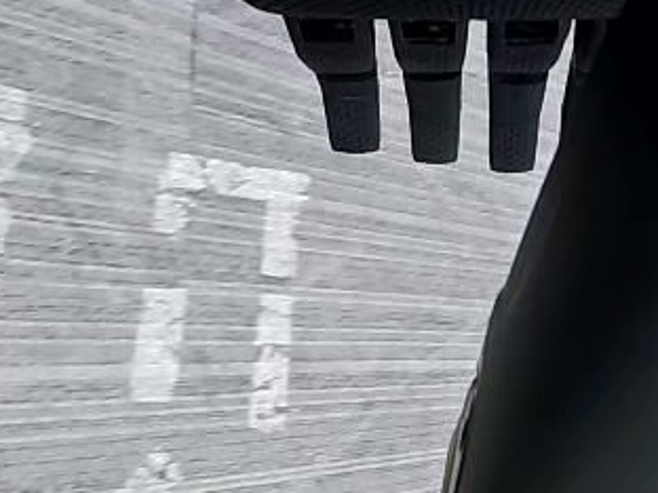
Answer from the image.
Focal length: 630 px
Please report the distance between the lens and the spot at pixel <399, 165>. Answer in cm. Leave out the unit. 84.8
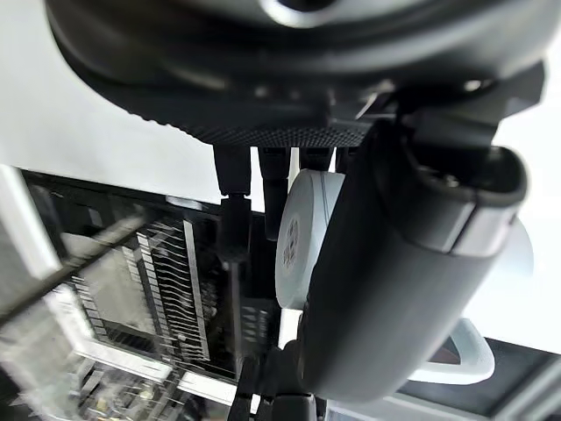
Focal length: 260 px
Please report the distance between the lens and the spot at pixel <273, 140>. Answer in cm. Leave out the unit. 9.0
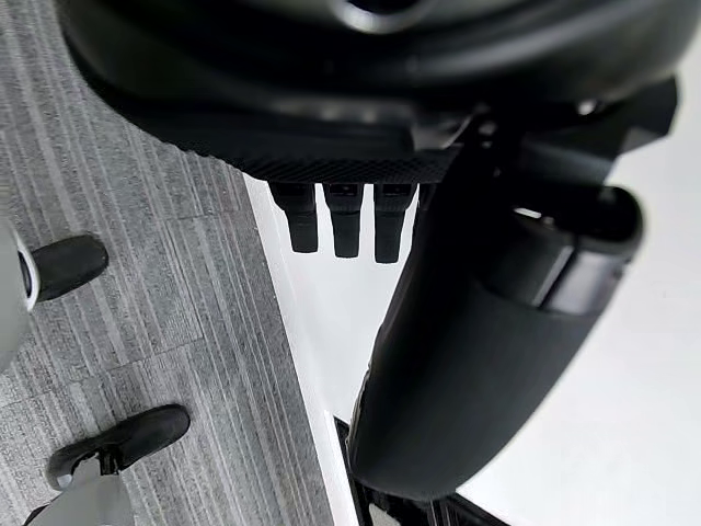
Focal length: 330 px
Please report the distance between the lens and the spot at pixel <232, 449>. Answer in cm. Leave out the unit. 63.1
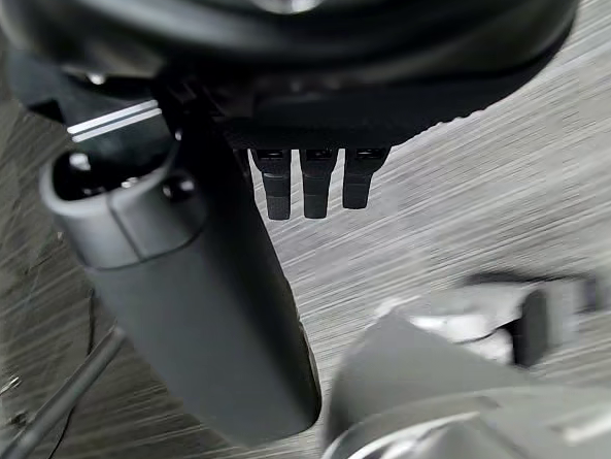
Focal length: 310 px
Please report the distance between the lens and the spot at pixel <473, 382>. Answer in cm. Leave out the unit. 13.5
